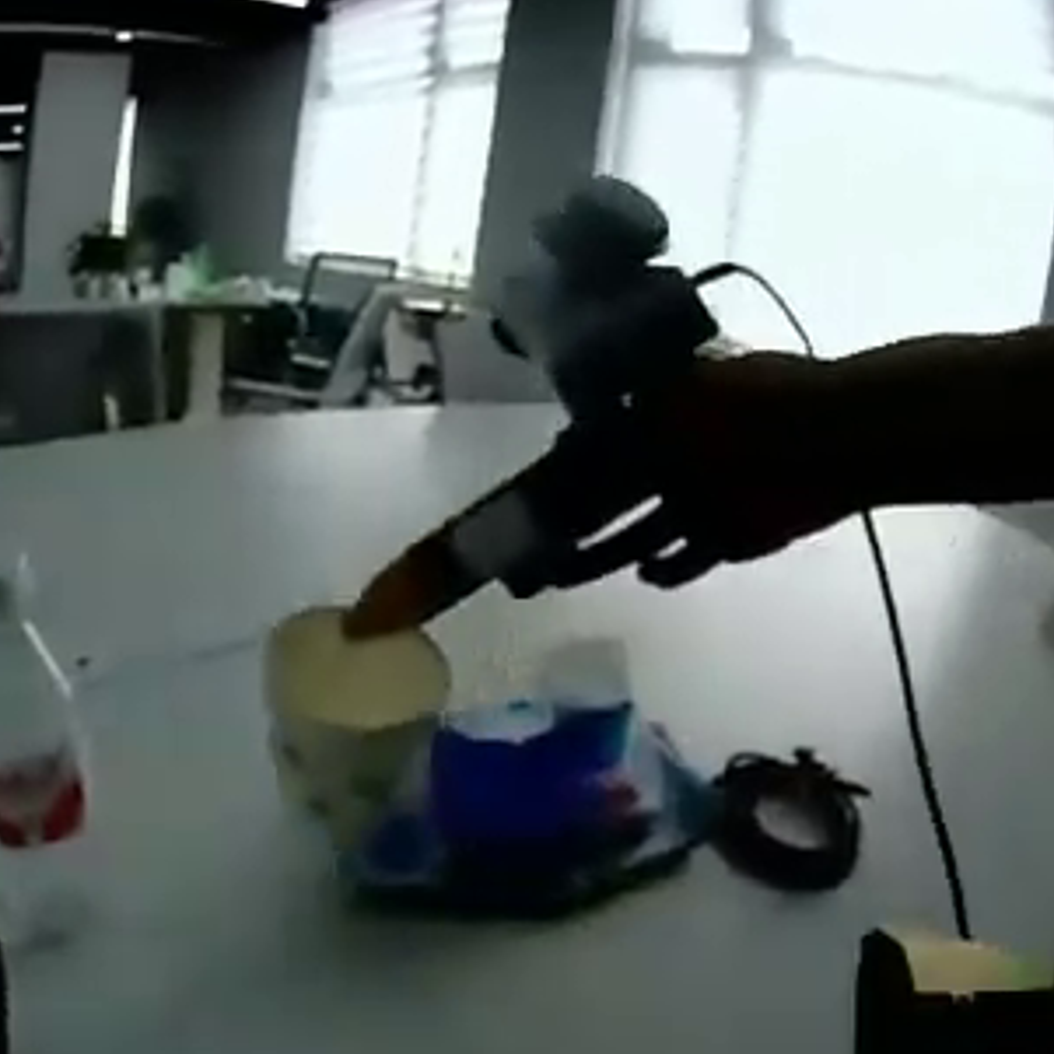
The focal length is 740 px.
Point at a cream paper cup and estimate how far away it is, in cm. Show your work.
Location: (355, 709)
Edge pixels: (269, 710), (427, 756)
Size in the image = sqrt((427 - 269)**2 + (756 - 710)**2) = 165 px
Actual size ~ 6.3 cm
Distance from the camera = focal length * actual size / size in the image = 740 * 6.3 / 165 = 28.3 cm
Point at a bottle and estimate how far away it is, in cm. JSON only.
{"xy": [15, 716], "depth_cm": 23.9}
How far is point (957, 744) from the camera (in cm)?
47.2
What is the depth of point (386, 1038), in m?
0.264
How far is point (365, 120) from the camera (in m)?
3.746
